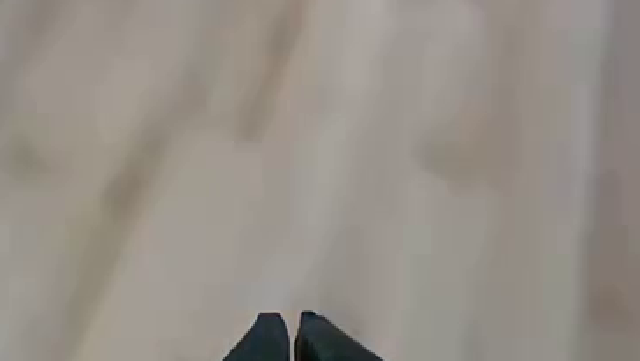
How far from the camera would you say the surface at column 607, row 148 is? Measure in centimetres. 33.9 cm
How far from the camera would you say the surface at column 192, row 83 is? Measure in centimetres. 34.8 cm
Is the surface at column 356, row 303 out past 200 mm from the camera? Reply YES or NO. YES
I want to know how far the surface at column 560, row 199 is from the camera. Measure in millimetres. 321 mm
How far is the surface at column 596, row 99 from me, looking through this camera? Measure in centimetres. 35.6 cm
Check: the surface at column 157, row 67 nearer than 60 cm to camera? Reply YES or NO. YES
